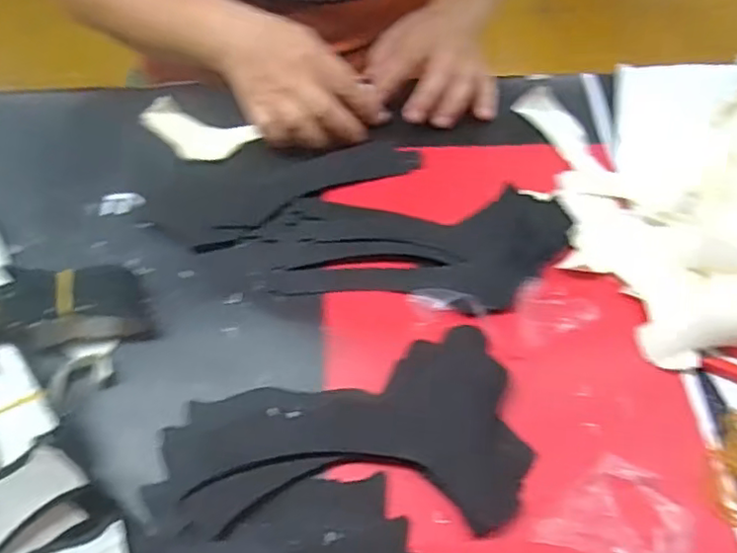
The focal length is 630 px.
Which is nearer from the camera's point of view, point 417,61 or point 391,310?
point 391,310

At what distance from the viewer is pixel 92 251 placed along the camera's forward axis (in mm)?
429

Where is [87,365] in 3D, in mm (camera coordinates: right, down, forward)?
(-170, 54, 383)

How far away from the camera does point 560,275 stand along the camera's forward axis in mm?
428

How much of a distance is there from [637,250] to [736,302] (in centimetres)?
6.9

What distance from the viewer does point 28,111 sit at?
50.8cm

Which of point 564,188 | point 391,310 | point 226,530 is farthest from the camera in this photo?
point 564,188

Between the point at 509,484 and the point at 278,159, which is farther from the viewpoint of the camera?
the point at 278,159

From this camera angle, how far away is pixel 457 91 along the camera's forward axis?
48.9 centimetres

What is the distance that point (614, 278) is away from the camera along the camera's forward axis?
16.86 inches

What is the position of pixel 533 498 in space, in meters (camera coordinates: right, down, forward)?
(0.092, 0.123, 0.352)

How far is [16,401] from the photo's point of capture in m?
0.34

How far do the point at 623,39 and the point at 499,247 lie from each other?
6.275ft

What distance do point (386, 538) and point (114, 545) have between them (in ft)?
0.46

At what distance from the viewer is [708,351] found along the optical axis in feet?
1.31

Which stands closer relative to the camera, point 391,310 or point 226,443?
point 226,443

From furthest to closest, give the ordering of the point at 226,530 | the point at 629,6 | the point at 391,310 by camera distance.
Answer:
the point at 629,6
the point at 391,310
the point at 226,530

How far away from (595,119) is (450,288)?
209mm

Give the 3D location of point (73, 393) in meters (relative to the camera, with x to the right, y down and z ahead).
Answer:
(-0.176, 0.070, 0.377)

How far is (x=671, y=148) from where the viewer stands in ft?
1.59

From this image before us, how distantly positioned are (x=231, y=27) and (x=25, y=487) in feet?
1.13

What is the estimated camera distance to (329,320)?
408 mm

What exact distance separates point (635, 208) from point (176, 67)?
0.49 meters
